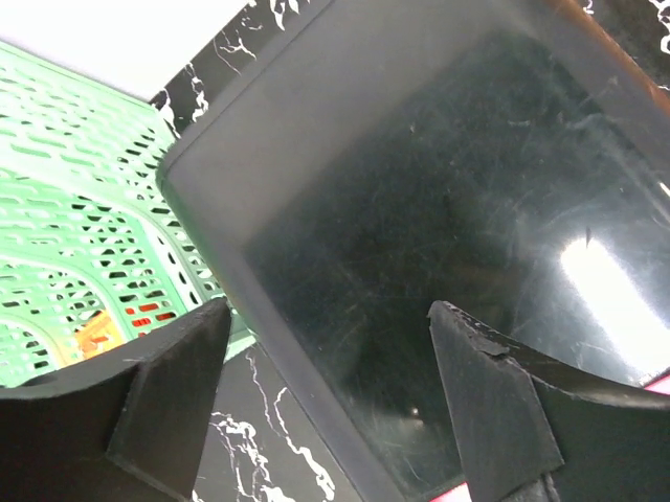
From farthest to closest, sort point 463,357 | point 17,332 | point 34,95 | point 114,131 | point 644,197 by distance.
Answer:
point 17,332, point 114,131, point 34,95, point 644,197, point 463,357

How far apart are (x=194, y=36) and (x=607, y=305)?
397mm

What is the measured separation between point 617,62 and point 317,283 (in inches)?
5.26

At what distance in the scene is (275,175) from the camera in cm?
17.4

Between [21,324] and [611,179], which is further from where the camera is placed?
[21,324]

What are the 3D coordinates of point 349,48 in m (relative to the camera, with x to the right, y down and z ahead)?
(0.005, -0.082, 0.162)

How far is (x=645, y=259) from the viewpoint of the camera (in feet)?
0.438

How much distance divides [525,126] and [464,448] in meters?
0.108

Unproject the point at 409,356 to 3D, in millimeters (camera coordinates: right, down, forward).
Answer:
(29, 40, 159)

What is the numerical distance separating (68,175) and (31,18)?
0.124 metres

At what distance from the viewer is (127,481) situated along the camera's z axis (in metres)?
0.077

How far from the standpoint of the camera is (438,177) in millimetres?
153

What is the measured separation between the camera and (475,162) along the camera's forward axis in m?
0.149

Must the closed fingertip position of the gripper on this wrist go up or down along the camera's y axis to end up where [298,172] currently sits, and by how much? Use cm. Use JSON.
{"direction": "up", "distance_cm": 5.4}

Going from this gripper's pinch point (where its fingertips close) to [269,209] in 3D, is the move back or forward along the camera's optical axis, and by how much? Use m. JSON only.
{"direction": "forward", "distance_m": 0.027}

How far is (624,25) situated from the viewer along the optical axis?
0.286 metres

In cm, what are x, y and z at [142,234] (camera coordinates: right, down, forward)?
(-19.7, -2.0, 41.3)

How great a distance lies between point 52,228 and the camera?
32.7cm

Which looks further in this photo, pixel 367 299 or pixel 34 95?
pixel 34 95

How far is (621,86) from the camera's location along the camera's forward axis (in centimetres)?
13.6

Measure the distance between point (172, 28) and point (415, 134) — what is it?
12.18 inches

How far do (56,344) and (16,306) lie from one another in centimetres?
4.6

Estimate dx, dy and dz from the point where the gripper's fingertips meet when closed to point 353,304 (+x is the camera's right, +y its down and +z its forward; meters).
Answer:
(0.009, 0.001, 0.017)

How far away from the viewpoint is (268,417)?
0.388 meters

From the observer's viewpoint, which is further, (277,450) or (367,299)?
(277,450)

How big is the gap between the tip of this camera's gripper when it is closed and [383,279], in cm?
2.6

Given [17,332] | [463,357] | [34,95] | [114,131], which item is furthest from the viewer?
[17,332]
